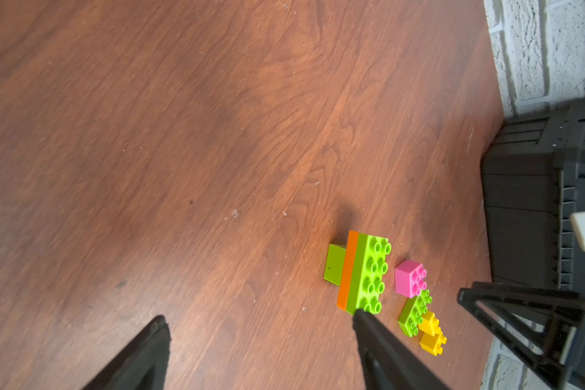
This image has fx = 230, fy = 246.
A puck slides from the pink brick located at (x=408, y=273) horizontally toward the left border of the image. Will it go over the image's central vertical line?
yes
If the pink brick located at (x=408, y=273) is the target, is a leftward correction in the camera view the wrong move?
yes
